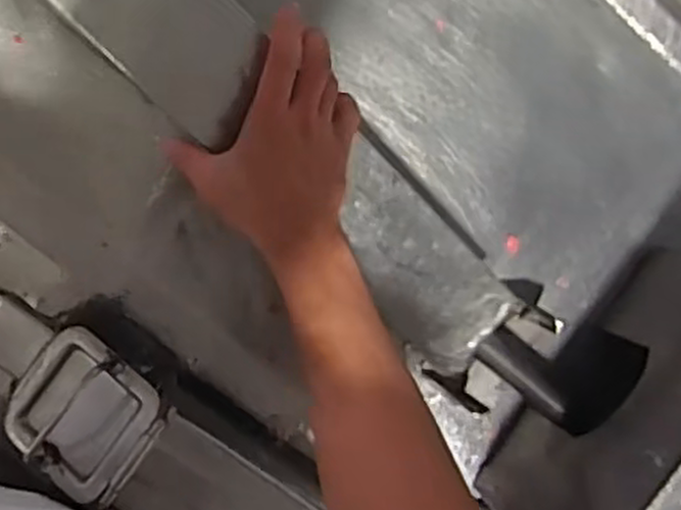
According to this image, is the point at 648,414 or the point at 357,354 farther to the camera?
the point at 648,414

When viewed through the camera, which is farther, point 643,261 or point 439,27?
point 643,261

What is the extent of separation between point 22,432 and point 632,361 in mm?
532

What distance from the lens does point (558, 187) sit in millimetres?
791

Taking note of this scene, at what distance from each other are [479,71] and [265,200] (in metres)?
0.318

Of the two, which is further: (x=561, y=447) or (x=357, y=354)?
(x=561, y=447)

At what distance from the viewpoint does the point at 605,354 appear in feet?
2.533

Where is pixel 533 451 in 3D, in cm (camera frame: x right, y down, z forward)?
(17.9, 18.5, 77.3)

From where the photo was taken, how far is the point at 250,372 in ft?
2.481

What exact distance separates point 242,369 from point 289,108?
306 millimetres

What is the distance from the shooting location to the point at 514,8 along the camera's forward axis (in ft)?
2.480

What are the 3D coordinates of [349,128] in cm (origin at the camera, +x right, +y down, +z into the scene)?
(0.5, -9.2, 57.7)

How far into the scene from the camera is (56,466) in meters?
0.624

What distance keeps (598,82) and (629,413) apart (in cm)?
31.0

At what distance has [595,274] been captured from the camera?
32.07 inches

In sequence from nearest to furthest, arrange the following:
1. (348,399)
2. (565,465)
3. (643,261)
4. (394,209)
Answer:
(348,399) < (394,209) < (565,465) < (643,261)

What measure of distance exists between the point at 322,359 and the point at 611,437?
32.2 cm

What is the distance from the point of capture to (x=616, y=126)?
0.795 m

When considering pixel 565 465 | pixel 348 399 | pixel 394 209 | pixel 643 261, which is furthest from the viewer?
pixel 643 261

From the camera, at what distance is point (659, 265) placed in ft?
2.668

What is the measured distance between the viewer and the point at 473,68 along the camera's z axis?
756 millimetres

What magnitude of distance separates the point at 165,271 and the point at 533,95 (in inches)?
15.10

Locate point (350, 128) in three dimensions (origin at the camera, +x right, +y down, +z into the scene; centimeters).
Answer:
(0.6, -9.2, 57.8)
